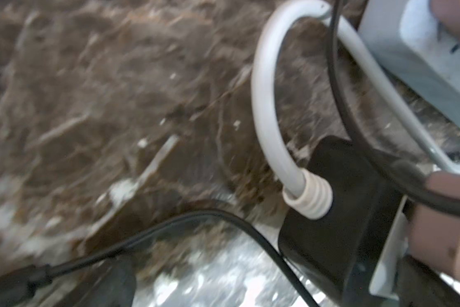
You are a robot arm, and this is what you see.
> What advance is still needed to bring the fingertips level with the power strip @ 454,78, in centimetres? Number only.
5.8
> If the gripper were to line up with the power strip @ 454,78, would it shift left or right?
right
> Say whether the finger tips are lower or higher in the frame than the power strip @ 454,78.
lower
